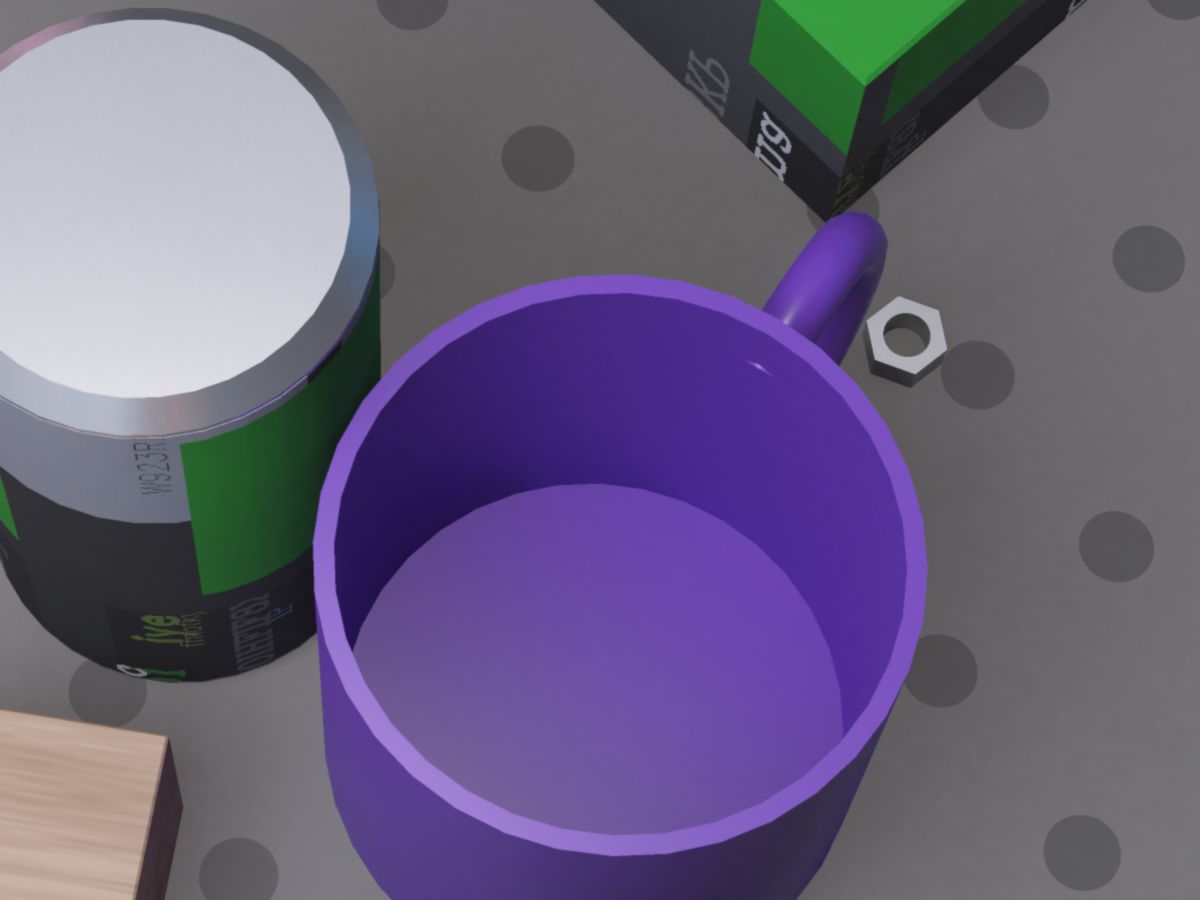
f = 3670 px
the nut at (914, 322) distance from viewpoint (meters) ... 0.640
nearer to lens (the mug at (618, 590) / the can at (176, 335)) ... can
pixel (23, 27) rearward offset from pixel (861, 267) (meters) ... 0.086
